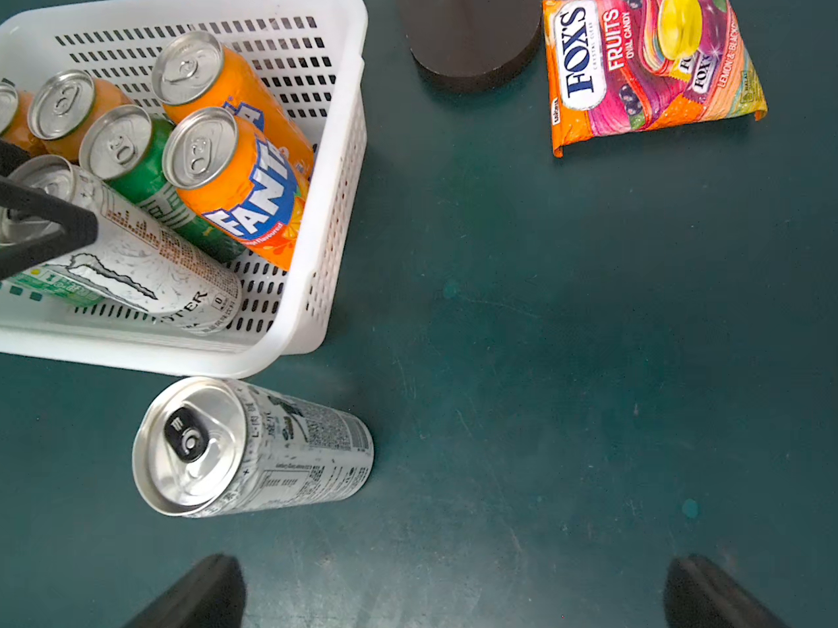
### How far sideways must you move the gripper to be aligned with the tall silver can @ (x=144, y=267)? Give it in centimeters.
19.7 cm left

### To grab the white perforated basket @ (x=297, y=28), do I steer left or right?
Left

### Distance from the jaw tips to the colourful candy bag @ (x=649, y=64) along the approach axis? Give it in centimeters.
32.5 cm

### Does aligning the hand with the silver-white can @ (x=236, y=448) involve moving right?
No

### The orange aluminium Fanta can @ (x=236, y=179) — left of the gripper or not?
Yes

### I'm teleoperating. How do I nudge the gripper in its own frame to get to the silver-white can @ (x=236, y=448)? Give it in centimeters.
9.0 cm left; 3.7 cm down; 8.4 cm forward

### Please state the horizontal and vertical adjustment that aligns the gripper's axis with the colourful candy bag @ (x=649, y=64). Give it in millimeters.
153 mm right; 107 mm up

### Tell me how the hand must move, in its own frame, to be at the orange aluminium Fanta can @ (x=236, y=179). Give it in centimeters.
13.1 cm left; 4.4 cm up; 22.0 cm forward

